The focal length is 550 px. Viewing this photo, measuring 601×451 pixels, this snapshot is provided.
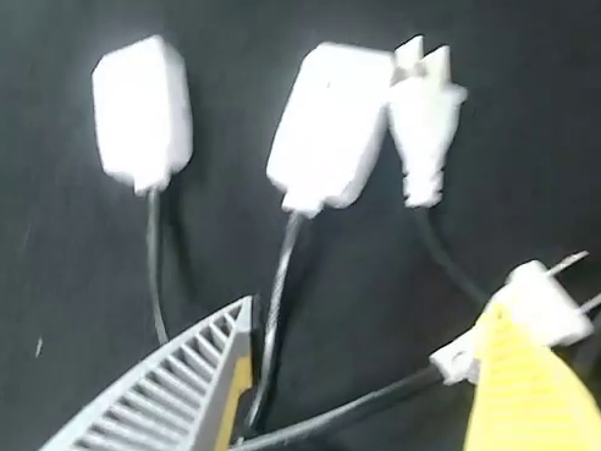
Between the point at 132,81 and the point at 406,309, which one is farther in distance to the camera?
the point at 132,81

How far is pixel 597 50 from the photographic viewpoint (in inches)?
6.98

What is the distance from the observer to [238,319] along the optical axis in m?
0.12

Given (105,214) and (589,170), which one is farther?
(105,214)

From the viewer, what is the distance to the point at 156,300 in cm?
19.3

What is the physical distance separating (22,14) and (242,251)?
0.530 feet

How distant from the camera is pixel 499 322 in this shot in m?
0.12

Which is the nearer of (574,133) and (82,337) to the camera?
(574,133)

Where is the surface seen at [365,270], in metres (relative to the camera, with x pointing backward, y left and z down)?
(-0.179, -0.021, 0.014)

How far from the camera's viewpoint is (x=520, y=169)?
0.17m

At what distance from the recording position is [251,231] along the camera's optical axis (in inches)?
7.62

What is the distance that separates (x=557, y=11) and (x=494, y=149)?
0.05 meters

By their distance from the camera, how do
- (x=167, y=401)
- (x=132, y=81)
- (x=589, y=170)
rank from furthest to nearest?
(x=132, y=81)
(x=589, y=170)
(x=167, y=401)

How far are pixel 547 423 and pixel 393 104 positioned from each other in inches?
4.33

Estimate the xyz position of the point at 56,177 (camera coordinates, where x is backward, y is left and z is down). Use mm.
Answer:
(-222, 99, -19)

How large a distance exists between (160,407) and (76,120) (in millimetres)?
169

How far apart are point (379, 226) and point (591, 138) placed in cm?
6.9

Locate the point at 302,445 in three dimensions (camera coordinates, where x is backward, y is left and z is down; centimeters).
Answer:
(-17.1, -0.1, 6.7)

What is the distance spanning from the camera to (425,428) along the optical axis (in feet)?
0.54

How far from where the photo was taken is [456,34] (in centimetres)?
19.1

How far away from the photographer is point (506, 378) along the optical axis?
0.10 meters

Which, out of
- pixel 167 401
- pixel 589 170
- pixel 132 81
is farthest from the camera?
pixel 132 81
